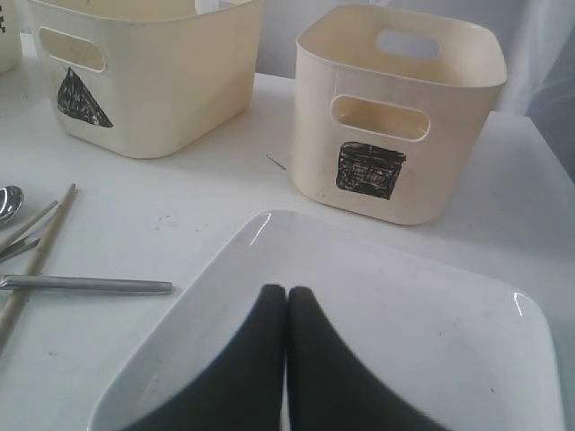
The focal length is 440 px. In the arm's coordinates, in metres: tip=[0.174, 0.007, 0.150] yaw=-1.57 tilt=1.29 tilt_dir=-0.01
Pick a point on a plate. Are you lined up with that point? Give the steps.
Plate: at (404, 314)
Going straight down, the gripper lands: below the picture
Error right in the picture ~ 0.101 m
Error up in the picture ~ 0.137 m
Picture right, in the arm's axes = (cos(yaw), sin(yaw)) = (cos(-1.57), sin(-1.57)) = (0.001, -1.000)
Picture up, in the arm's axes = (-sin(yaw), cos(yaw)) = (1.000, 0.001)
Move = error right * picture right + error up * picture up = 0.101 * (0.001, -1.000) + 0.137 * (1.000, 0.001) = (0.137, -0.101) m
New position = tip + move = (0.174, 0.007) + (0.137, -0.101) = (0.311, -0.094) m
Distance to move = sqrt(0.137**2 + (-0.101)**2) = 0.170 m
Lined up (within 0.02 m)? 0.170 >= 0.02, so no
